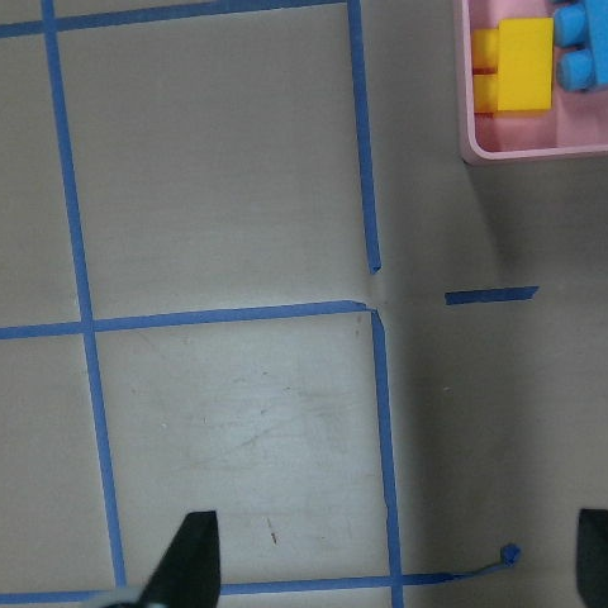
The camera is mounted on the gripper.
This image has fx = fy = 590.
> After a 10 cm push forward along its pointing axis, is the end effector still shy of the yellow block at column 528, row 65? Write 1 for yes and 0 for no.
1
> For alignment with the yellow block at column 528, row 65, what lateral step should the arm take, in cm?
Right: 11.3 cm.
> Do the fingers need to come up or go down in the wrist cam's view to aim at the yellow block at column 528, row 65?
Up.
